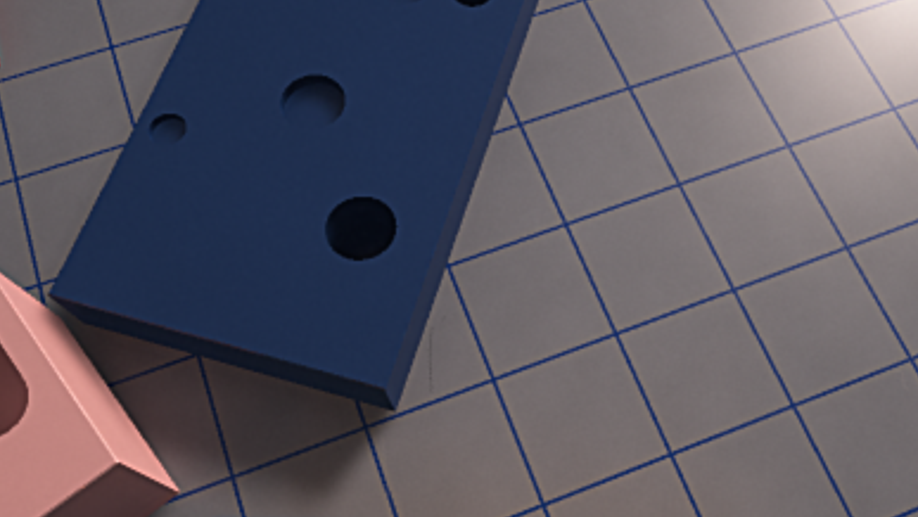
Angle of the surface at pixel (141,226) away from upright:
90 deg
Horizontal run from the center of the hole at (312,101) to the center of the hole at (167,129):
4.9 cm
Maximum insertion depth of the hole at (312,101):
0.5 cm
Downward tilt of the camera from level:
65 deg
